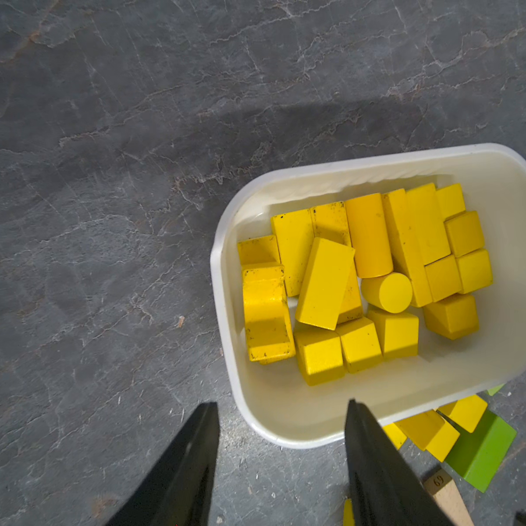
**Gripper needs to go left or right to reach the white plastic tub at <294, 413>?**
Right.

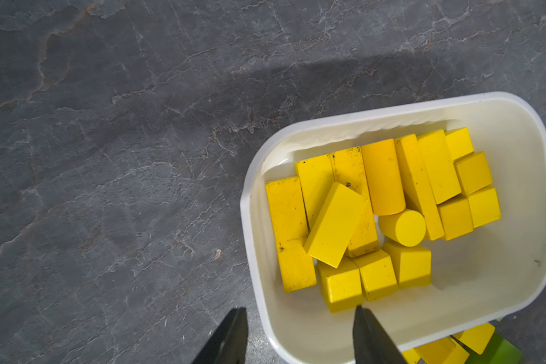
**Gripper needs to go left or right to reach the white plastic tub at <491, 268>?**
Right.

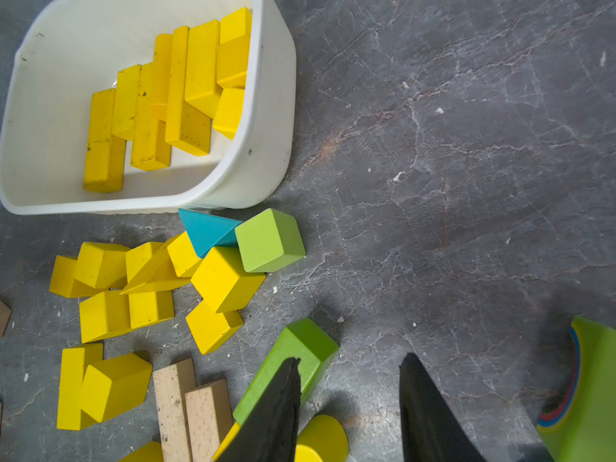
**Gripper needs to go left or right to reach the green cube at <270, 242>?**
Left.

